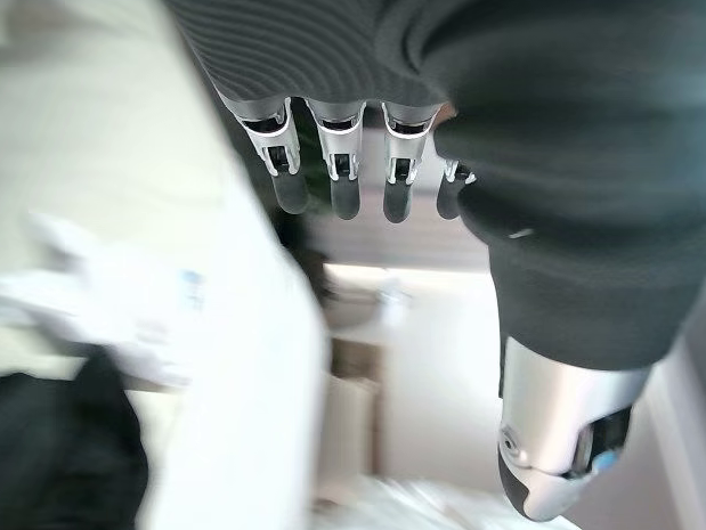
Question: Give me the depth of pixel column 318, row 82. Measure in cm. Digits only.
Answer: 8.1

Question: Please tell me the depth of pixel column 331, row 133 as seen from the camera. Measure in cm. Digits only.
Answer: 14.6

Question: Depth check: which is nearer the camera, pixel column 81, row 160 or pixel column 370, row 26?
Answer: pixel column 370, row 26

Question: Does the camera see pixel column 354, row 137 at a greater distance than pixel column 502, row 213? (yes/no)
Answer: Yes

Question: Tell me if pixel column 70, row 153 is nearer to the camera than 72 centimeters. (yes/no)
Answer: Yes

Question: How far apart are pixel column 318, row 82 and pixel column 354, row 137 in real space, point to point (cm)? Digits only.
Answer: 7.4

